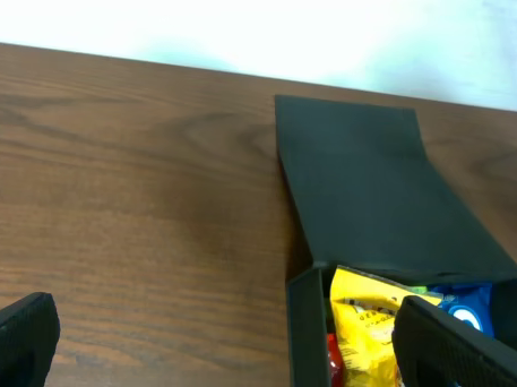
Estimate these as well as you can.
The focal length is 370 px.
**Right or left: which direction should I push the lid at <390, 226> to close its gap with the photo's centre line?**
Left.

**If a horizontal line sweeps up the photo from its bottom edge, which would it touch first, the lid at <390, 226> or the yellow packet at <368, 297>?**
The yellow packet.

